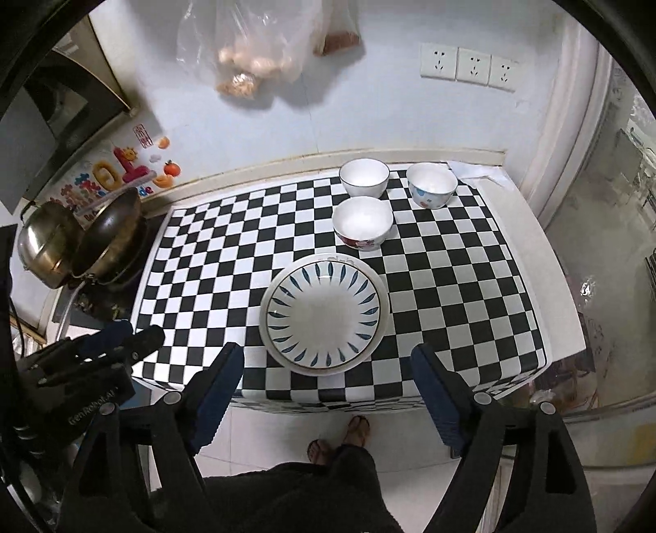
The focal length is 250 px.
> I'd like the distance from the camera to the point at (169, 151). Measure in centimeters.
around 53.3 cm
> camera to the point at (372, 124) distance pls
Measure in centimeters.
around 51.8 cm
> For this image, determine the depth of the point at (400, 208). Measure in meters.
around 0.516 m
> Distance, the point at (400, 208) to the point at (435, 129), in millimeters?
around 245 mm
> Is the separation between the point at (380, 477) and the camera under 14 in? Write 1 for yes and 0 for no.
0
